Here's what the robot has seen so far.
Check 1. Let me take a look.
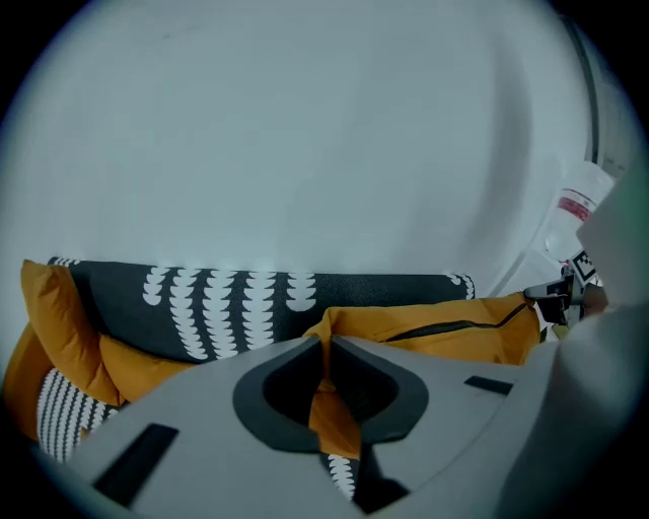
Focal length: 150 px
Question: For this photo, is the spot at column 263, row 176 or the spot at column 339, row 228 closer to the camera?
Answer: The spot at column 263, row 176

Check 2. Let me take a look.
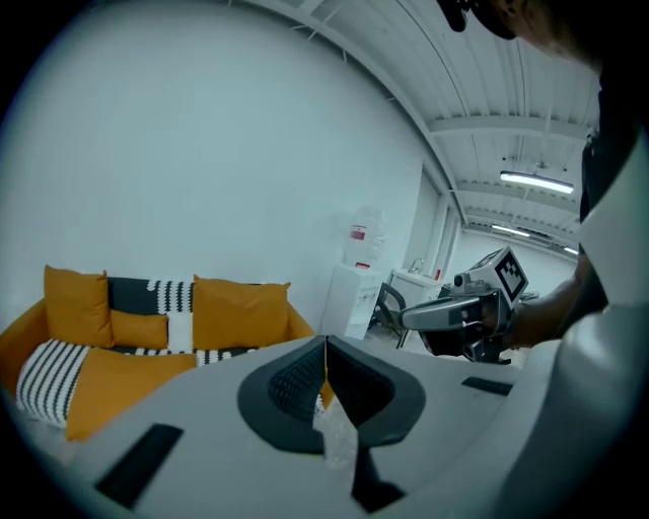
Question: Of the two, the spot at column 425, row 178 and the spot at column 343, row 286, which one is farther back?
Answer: The spot at column 425, row 178

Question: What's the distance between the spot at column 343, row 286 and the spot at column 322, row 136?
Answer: Approx. 44.4 inches

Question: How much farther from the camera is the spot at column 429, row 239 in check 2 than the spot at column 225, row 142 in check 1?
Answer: 112.9 inches

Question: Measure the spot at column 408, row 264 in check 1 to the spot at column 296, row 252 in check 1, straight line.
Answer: Approx. 9.4 inches

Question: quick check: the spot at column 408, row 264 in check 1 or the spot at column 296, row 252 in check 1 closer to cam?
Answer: The spot at column 296, row 252 in check 1

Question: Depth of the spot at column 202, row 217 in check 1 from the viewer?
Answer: Approx. 7.4 inches

